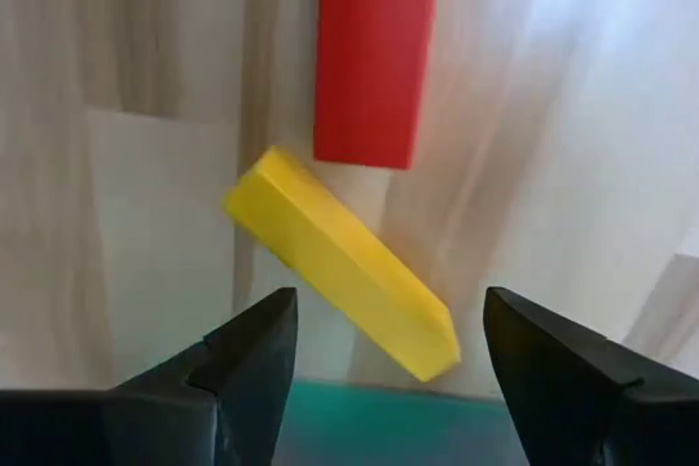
Input: Looking from the bottom of the picture upward, is the red block at (373, 80) seen later than the tilted yellow block at (343, 263)?
Output: yes
Input: Pulling a blind down over this picture from the top, which disappears first: the red block at (373, 80) or the tilted yellow block at (343, 263)?
Output: the red block
